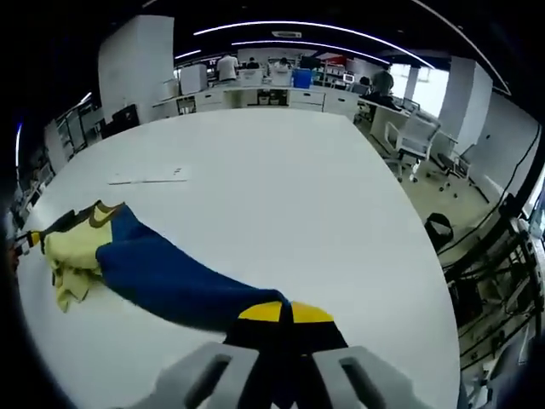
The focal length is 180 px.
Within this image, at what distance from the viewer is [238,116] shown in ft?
2.053

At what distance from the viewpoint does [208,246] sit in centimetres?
21.2

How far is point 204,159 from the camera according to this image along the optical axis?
36.7cm

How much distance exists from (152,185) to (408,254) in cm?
48.0

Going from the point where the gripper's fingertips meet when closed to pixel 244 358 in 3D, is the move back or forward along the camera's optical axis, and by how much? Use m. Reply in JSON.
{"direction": "back", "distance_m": 0.076}

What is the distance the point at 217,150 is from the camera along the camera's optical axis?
400 mm

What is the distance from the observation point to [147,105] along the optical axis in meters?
1.622

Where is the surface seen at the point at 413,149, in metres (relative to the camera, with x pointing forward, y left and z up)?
(1.508, -1.470, 0.777)

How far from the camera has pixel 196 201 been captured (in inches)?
10.59

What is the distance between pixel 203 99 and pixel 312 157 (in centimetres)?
208.3

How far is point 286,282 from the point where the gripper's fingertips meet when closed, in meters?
0.061

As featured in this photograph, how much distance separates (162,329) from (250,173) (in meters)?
0.291

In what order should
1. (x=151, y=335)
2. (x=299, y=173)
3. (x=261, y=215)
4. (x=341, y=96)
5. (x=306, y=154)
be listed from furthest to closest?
(x=341, y=96), (x=306, y=154), (x=299, y=173), (x=261, y=215), (x=151, y=335)

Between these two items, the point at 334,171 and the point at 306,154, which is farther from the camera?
the point at 306,154

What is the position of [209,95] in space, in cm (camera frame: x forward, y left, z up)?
(163.7, 87.4, 146.5)

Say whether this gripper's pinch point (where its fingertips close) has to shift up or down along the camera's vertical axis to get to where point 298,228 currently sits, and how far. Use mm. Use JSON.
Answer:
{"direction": "up", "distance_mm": 42}

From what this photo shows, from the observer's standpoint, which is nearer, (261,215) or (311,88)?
(261,215)

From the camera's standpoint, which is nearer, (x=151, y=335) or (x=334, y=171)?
(x=151, y=335)

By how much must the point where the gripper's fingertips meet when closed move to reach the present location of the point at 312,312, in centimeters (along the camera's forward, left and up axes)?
(-3.4, -0.6, 0.1)

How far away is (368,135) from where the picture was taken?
297.0 cm

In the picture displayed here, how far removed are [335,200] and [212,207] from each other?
0.645ft

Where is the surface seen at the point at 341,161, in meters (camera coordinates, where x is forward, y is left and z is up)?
(0.379, -0.134, 0.131)

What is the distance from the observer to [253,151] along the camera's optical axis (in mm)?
393

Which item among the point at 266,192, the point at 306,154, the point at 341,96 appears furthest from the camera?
the point at 341,96

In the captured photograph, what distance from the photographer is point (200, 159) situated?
0.368 meters

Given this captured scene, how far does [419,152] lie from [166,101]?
3.215 metres

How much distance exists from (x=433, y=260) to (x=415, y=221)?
0.269 ft
